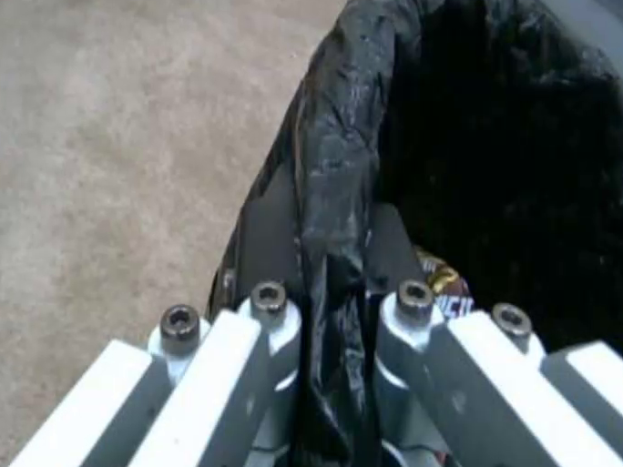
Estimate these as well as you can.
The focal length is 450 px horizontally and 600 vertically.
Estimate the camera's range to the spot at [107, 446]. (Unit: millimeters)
It's about 66 mm away.

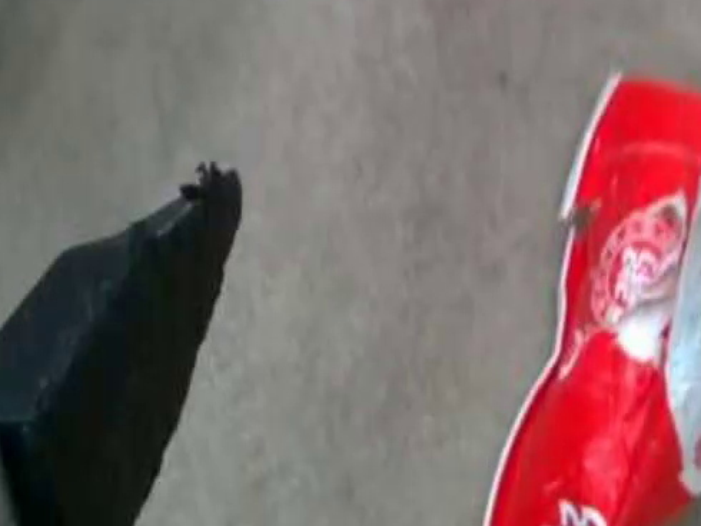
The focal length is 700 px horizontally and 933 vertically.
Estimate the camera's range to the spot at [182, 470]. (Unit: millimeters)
It's about 323 mm away.

